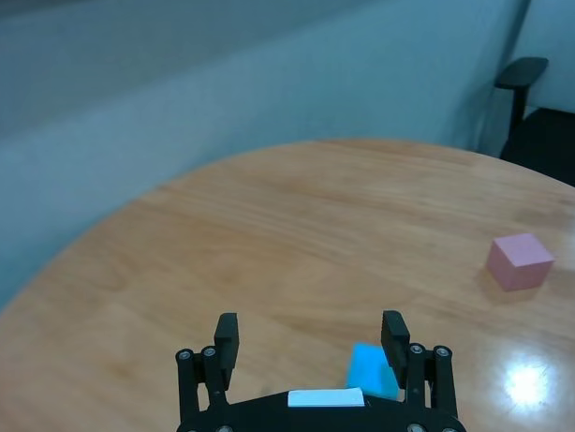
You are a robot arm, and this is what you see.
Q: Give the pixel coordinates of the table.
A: (530, 388)
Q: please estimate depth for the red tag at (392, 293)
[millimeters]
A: I don't see the red tag anywhere in the frame.
